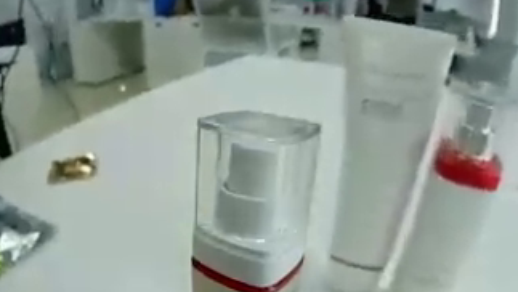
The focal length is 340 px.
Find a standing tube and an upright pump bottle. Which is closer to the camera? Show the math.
Standing tube: pixel (387, 156), depth ≈ 17.4 cm
Upright pump bottle: pixel (254, 263), depth ≈ 8.2 cm
Comparison: 8.2 < 17.4
Answer: upright pump bottle
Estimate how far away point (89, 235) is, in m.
0.285
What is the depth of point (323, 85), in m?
0.745
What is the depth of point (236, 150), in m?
0.078
